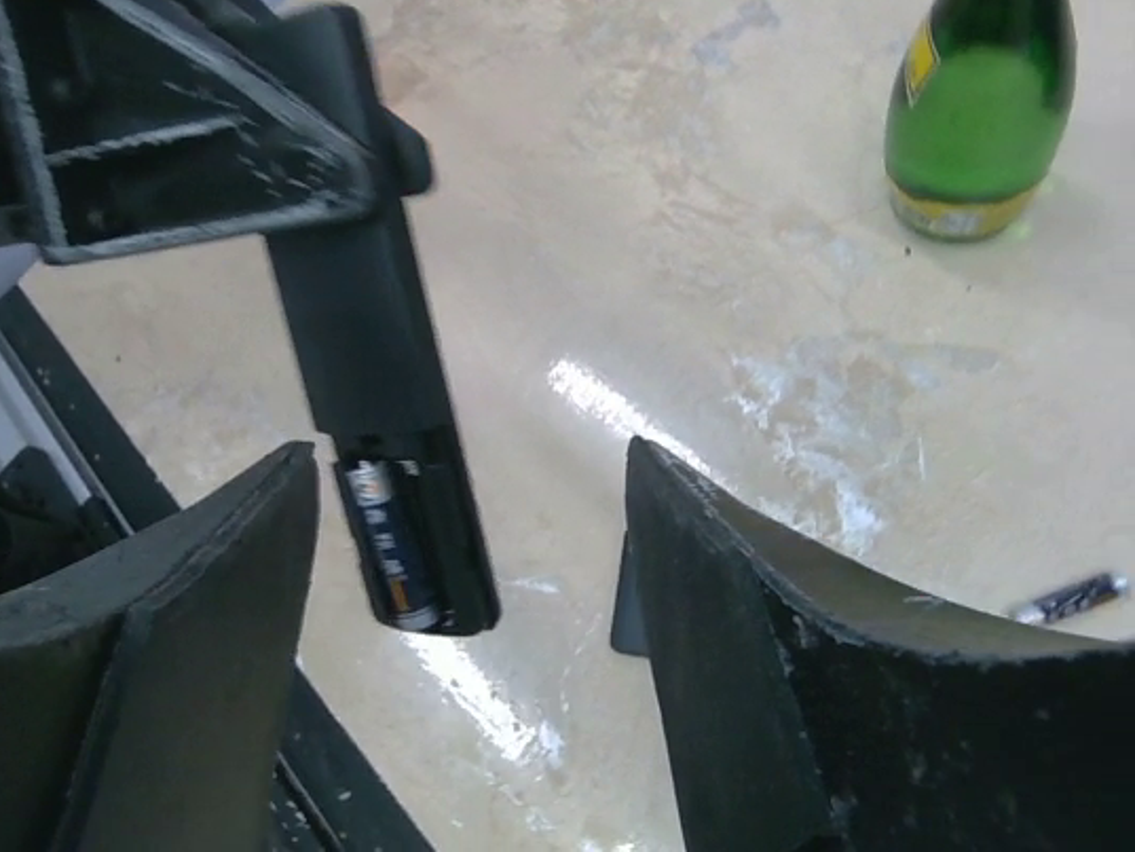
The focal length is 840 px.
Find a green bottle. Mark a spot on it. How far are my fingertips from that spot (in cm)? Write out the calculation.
Where the fingertips would meet: pixel (467, 457), depth: about 14.9 cm
Green bottle: pixel (981, 96), depth: about 31.1 cm
Ahead = object depth - fingertip depth = 31.1 - 14.9 = 16.2 cm
Right of the fingertips: about 19.3 cm
Down from the fingertips: about -11.6 cm
Total distance = sqrt(ahead^2 + right^2 + down^2) = sqrt(16.2^2 + 19.3^2 + (-11.6)^2) = 27.7 cm
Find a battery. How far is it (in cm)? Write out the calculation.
Position in the image: (413, 603)
Edges: (366, 461), (420, 628)
Apparent size = sqrt((420 - 366)^2 + (628 - 461)^2) = 176 px
Actual size: about 4.4 cm
Distance = focal length * actual size / apparent size = 840 * 4.4 / 176 = 21.0 cm
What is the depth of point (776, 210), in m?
0.439
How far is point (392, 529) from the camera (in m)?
0.198
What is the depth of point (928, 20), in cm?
31.5
